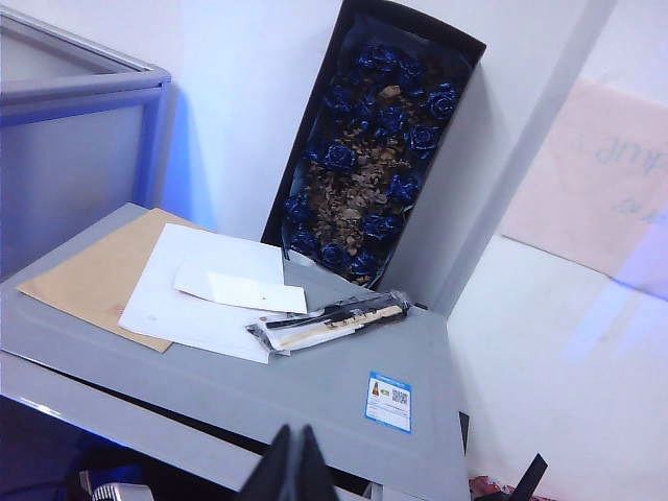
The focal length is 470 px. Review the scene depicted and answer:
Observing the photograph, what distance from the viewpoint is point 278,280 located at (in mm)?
573

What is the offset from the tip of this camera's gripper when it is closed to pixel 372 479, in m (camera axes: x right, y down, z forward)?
(0.034, 0.145, 0.282)

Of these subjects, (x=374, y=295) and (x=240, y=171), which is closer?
(x=374, y=295)

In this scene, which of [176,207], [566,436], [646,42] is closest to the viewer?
[646,42]

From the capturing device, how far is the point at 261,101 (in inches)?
33.94

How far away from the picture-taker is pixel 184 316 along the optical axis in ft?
1.525

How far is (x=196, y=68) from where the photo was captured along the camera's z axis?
869 mm

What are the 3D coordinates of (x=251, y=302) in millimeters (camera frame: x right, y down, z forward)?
(-96, 58, 514)

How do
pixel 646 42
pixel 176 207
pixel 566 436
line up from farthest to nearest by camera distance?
pixel 176 207 > pixel 566 436 > pixel 646 42

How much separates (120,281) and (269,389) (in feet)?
0.628

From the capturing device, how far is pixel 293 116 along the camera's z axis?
0.858m

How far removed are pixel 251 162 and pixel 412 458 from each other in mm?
653

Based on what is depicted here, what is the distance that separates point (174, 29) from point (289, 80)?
228 millimetres

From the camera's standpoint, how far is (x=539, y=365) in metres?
0.697

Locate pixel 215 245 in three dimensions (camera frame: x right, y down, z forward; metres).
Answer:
(-0.156, -0.004, 0.595)

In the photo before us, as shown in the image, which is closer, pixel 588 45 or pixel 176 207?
pixel 588 45

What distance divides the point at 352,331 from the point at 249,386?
14.6 cm

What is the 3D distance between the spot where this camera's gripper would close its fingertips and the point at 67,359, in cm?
35.6

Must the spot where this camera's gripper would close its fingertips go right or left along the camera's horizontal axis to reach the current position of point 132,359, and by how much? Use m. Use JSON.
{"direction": "left", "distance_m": 0.166}

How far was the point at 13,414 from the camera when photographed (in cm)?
35.1

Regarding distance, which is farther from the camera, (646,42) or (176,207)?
(176,207)

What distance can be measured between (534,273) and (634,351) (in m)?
0.174

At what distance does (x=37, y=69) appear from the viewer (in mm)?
903

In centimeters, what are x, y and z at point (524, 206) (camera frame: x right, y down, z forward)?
(24.1, -5.6, 62.2)

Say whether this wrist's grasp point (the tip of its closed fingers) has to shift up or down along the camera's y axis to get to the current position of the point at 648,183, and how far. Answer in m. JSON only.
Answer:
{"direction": "up", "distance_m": 0.117}

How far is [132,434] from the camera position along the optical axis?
1.128ft

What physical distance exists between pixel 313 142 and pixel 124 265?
1.182 feet
